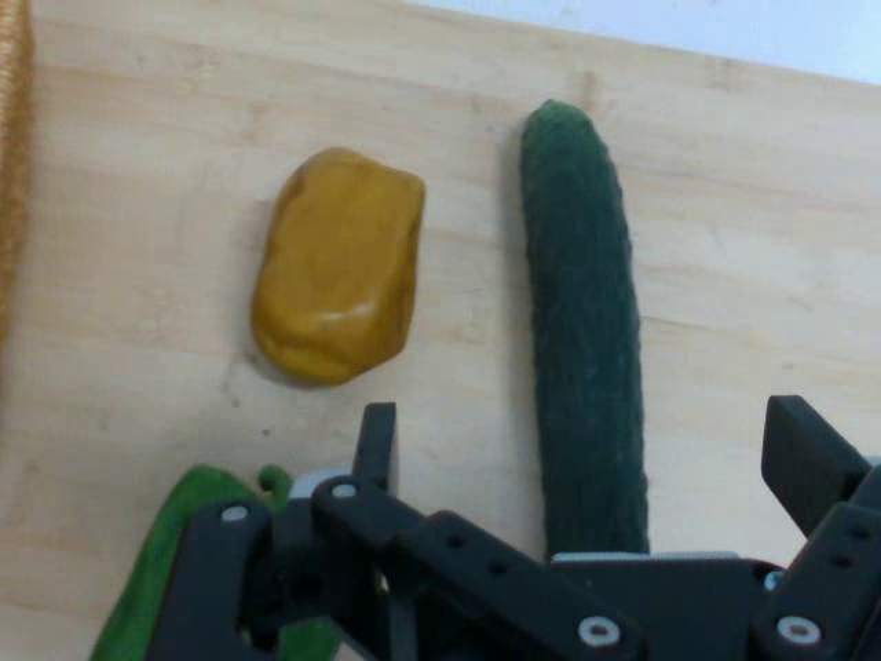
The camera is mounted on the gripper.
I need the length of the yellow-brown potato. Round it. Around 9 cm.
Please work out how wide the yellow-brown potato is. Round it. Around 5 cm.
Next, the distance between the long dark green cucumber at column 585, row 317 and the yellow-brown potato at column 337, row 269. Round it. Around 9 cm.
